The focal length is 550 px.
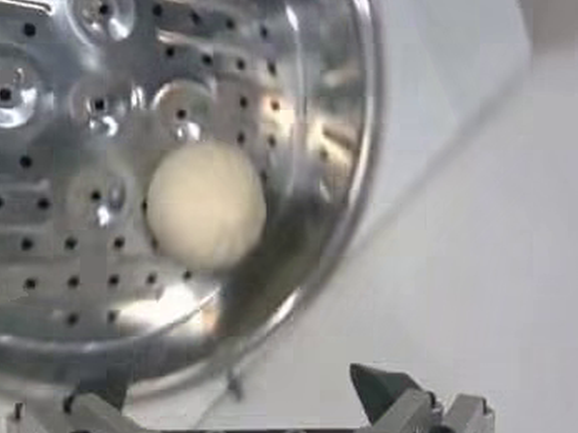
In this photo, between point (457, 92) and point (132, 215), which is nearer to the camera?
point (132, 215)

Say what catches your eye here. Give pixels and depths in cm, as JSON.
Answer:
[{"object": "single baozi", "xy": [205, 202], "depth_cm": 31.4}]

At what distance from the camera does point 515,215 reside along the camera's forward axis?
0.569m

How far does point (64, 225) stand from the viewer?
30.1cm

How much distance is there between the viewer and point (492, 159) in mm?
653

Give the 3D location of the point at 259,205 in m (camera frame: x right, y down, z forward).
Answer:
(-0.019, -0.006, 0.332)

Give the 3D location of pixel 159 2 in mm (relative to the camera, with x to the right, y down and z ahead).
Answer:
(-76, -123, 318)

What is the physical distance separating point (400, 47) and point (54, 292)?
0.469 m

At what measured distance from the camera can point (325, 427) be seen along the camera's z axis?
0.625 m

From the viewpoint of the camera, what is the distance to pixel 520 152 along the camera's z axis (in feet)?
2.089

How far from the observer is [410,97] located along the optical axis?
64.3 centimetres

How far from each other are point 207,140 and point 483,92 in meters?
0.475

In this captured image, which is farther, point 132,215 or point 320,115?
point 320,115

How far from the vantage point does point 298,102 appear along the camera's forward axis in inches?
14.47

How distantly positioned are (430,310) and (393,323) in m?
0.038

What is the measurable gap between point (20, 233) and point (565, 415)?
2.012ft

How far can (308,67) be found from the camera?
360mm

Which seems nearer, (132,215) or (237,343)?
(237,343)
